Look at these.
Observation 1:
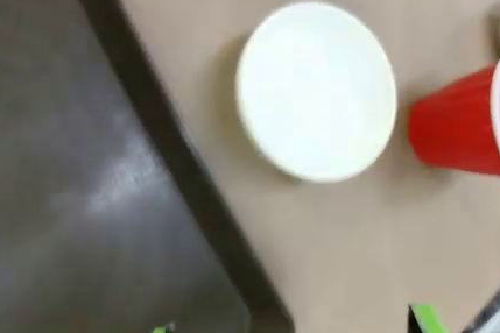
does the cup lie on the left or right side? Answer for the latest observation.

right

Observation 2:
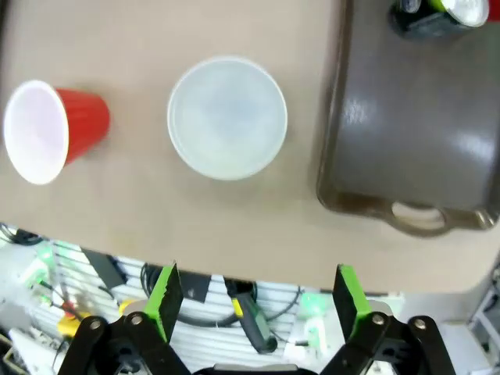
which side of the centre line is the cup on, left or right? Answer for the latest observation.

left

